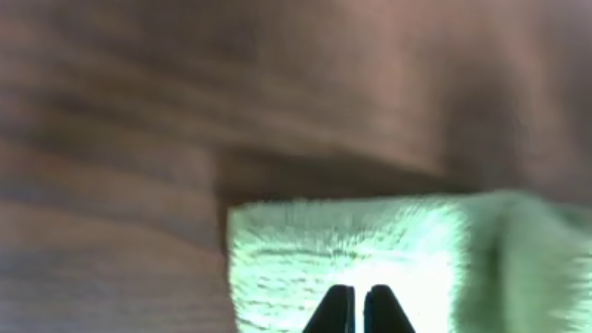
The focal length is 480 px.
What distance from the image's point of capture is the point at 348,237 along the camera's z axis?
0.595 feet

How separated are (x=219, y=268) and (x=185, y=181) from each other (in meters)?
0.03

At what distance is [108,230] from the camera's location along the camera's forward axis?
0.16 metres

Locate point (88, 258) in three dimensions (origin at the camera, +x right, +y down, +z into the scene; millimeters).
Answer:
(-62, 27, 154)

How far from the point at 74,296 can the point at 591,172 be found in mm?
280

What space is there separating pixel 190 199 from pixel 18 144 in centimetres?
5.1

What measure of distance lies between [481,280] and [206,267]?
4.35 inches

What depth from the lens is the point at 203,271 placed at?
0.17m

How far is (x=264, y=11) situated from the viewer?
177 mm

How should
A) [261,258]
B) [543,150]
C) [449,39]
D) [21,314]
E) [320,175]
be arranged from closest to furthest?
[21,314] → [261,258] → [320,175] → [449,39] → [543,150]

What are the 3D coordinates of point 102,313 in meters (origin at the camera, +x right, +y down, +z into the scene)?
(-0.058, 0.044, 0.156)

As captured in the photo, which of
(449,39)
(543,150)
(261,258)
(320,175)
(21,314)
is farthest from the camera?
(543,150)

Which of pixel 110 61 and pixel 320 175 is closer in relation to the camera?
pixel 110 61

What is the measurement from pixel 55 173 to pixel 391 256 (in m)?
0.12

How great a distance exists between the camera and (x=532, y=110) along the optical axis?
0.821 feet

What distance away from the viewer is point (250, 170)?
176 millimetres

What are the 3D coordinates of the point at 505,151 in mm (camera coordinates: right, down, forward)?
(110, -8, 240)

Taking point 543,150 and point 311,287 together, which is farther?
point 543,150

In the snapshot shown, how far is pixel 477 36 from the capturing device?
9.02 inches

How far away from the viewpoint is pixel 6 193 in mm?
144

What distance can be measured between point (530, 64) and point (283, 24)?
0.493 feet

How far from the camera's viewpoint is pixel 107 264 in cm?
15.6
